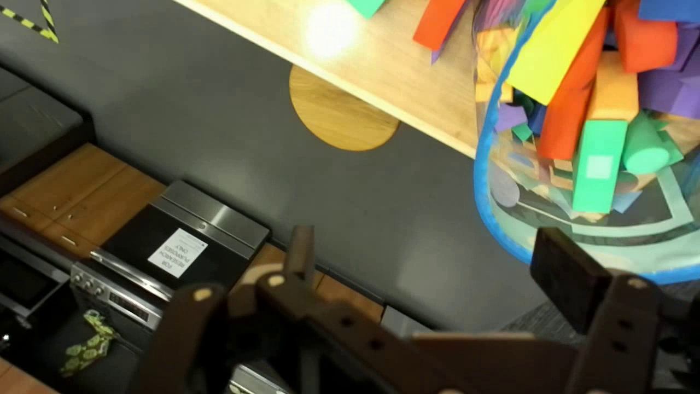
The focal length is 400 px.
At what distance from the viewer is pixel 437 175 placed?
1930mm

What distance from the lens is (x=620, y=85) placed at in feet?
1.32

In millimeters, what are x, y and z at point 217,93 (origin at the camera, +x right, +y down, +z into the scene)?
(-705, -548, 2122)

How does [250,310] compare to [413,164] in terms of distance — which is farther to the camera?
[413,164]

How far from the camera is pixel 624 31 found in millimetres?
366

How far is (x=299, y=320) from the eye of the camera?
0.305 feet

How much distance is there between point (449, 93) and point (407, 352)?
1.959 feet

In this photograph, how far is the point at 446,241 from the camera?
2.18m

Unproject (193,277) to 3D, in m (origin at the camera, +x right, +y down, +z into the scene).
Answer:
(-0.910, 0.463, 2.314)

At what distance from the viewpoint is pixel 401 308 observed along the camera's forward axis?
2725 millimetres

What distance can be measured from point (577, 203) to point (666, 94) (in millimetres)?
133

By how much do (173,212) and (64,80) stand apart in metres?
1.09

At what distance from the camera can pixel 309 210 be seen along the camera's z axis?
8.023 feet

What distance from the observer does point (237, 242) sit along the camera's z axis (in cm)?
251.8

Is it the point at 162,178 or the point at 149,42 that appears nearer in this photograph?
the point at 149,42

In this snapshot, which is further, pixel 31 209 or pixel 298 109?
pixel 31 209

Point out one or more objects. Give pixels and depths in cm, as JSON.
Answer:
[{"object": "long green block", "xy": [600, 166], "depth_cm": 42.3}]

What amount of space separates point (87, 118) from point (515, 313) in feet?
9.86
